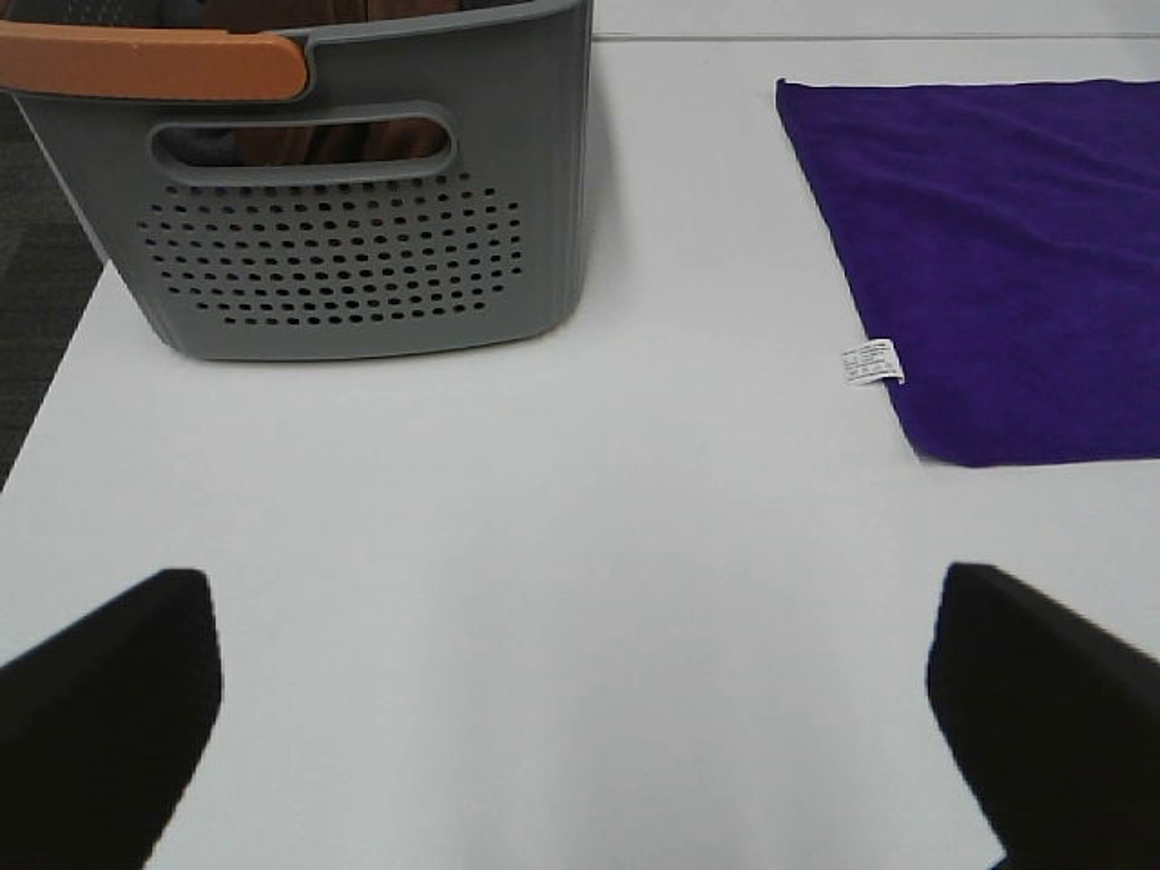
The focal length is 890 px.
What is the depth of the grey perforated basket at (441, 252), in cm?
39.0
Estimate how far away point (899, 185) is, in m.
0.551
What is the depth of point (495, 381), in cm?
46.4
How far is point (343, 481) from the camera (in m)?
0.424
